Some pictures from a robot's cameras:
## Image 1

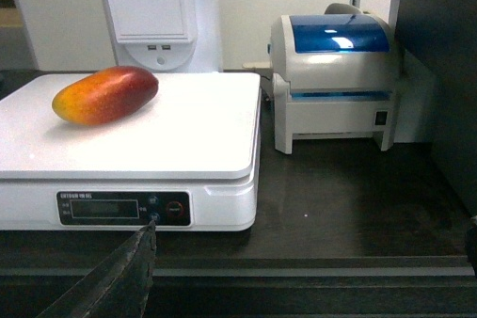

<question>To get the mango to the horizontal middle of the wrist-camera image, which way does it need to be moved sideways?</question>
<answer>right</answer>
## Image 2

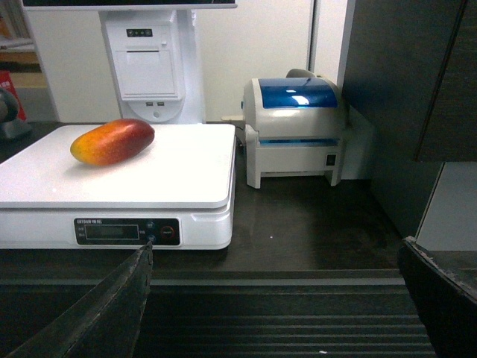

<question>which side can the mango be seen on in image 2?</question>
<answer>left</answer>
